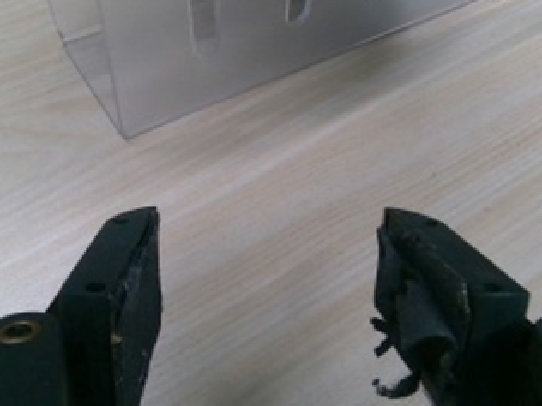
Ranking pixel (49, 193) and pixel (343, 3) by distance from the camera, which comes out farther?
pixel (343, 3)
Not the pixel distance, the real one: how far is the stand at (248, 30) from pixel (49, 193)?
0.091 meters
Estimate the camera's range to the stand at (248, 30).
0.176 meters
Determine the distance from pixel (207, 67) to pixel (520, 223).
0.125 meters
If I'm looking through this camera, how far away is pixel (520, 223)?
0.182 meters
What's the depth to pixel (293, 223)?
0.170 meters
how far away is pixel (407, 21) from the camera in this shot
0.236 meters
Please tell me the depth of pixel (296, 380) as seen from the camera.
0.140 meters
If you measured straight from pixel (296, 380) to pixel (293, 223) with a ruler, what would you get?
0.053 meters
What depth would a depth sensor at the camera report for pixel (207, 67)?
0.177 meters
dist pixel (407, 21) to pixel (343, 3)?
0.053 meters
